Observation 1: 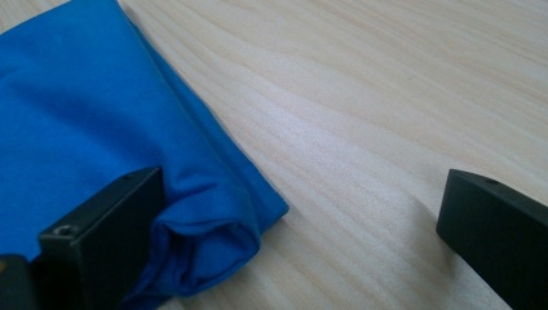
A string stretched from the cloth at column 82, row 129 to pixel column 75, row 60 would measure 4 cm.
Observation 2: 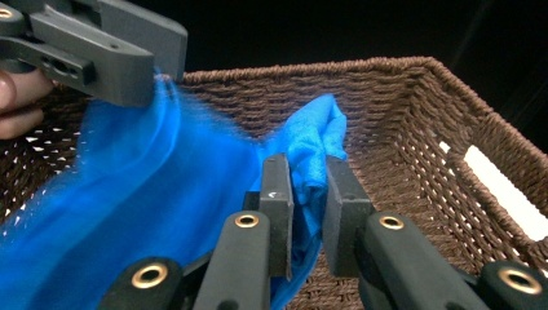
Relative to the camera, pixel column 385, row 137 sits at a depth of 33 cm.
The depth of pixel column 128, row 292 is 5 cm.
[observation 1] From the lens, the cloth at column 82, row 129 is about 10 cm away.
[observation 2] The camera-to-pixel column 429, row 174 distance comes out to 28 cm.
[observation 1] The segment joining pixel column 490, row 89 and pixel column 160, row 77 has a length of 14 cm.
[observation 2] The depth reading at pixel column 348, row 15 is 88 cm.
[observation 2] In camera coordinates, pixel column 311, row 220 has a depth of 9 cm.
